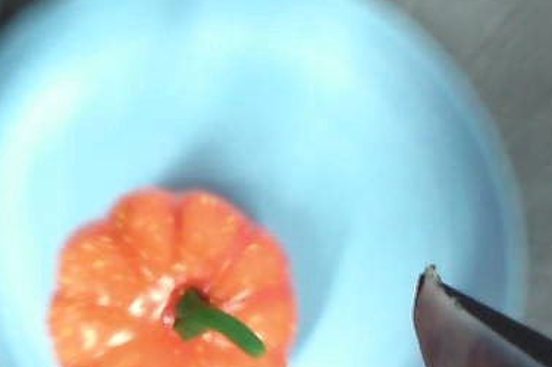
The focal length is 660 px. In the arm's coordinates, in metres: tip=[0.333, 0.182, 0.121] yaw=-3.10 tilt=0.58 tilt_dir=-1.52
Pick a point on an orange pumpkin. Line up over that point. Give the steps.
Orange pumpkin: pixel (172, 320)
Where the gripper would land: (185, 295)
Offset right in the picture ≈ -0.003 m
Offset up in the picture ≈ -0.007 m
Picture right, in the arm's axes = (cos(yaw), sin(yaw)) = (cos(-3.10), sin(-3.10)) = (-0.999, -0.042)
Picture up, in the arm's axes = (-sin(yaw), cos(yaw)) = (0.042, -0.999)
Move = offset right × picture right + offset up × picture up = -0.003 × (-0.999, -0.042) + (-0.007) × (0.042, -0.999) = (0.003, 0.007) m
Goal = tip + move = (0.333, 0.182) + (0.003, 0.007) = (0.336, 0.189) m
Length of the move = √(0.003² + 0.007²) = 0.008 m
Lined up already (within 0.02 m)? 0.008 < 0.02, so yes
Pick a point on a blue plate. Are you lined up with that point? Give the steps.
Blue plate: pixel (248, 77)
Where the gripper would land: (185, 295)
Offset right in the picture ≈ 0.023 m
Offset up in the picture ≈ 0.082 m
Picture right, in the arm's axes = (cos(yaw), sin(yaw)) = (cos(-3.10), sin(-3.10)) = (-0.999, -0.042)
Picture up, in the arm's axes = (-sin(yaw), cos(yaw)) = (0.042, -0.999)
Move = offset right × picture right + offset up × picture up = 0.023 × (-0.999, -0.042) + 0.082 × (0.042, -0.999) = (-0.020, -0.083) m
Goal = tip + move = (0.333, 0.182) + (-0.020, -0.083) = (0.313, 0.099) m
Length of the move = √((-0.020)² + (-0.083)²) = 0.085 m
Lined up (within 0.02 m)? 0.085 ≥ 0.02, so no
